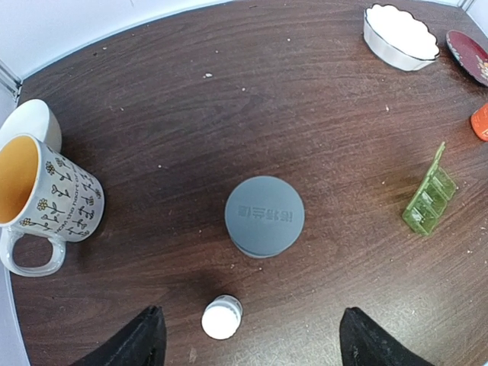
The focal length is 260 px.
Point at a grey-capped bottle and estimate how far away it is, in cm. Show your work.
Pixel: (264, 216)
Edge pixels: (235, 187), (292, 244)
Size in pixels = √((292 - 235)² + (244 - 187)²) = 81 px
Real size ≈ 5.1 cm
Depth = focal length × real size / size in pixels = 260 × 5.1 / 81 = 16.4 cm
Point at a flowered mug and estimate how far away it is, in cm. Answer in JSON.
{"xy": [42, 201], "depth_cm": 16.6}
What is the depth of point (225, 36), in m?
0.347
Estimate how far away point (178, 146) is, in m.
0.293
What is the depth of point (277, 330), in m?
0.238
